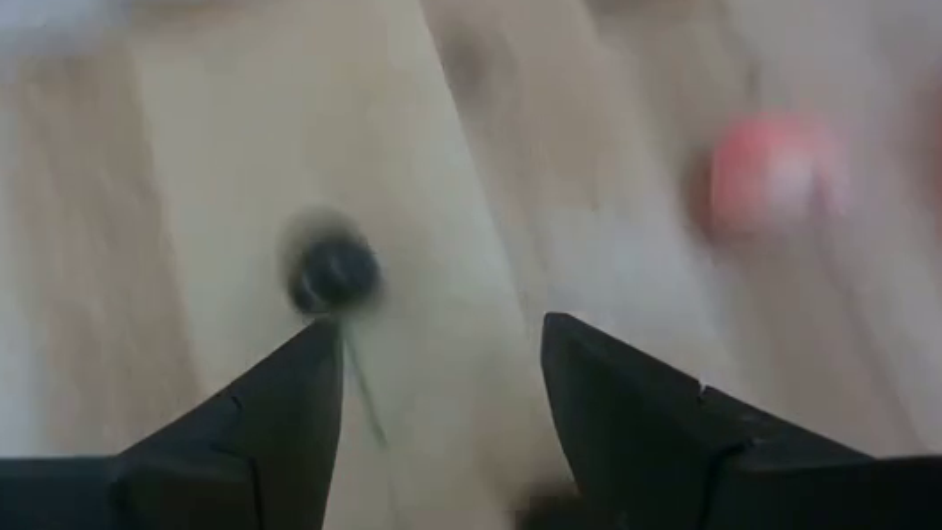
(1) What's the sideways correction so the jaws line up with the small dark round toy fruit near (335, 274)?
(a) 2.3 cm right
(b) 2.3 cm left
Solution: b
(2) What's the depth of the small dark round toy fruit near (335, 274) in this frame?
(a) 8.0 cm
(b) 13.6 cm
Solution: b
